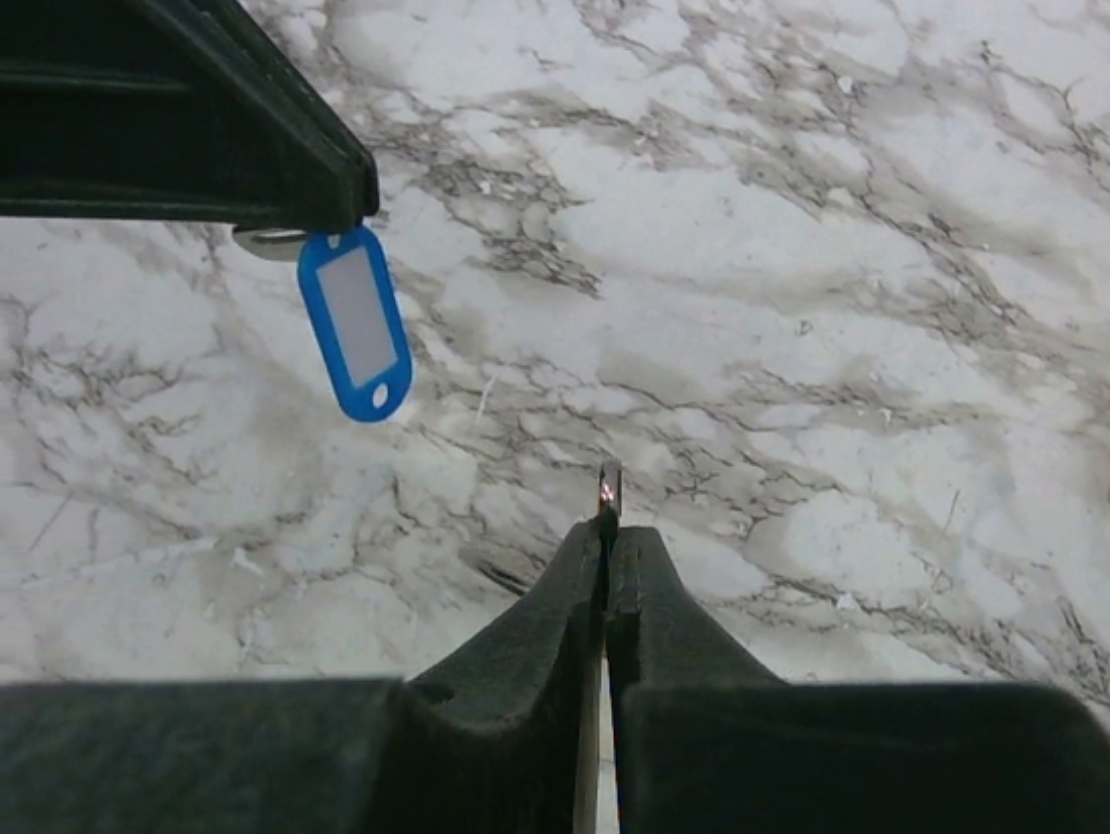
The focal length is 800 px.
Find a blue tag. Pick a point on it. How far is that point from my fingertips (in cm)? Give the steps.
Where the fingertips would meet: pixel (613, 539), depth ≈ 14.9 cm
Blue tag: pixel (348, 287), depth ≈ 17.6 cm
Ahead = object depth − fingertip depth = 17.6 − 14.9 = 2.7 cm
Right of the fingertips ≈ -6.0 cm
Down from the fingertips ≈ -5.2 cm
Distance = √(ahead² + right² + down²) = √(2.7² + (-6.0)² + (-5.2)²) = 8.4 cm
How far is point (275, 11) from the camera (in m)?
0.467
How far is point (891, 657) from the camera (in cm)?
34.0
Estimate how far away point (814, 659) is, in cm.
34.1
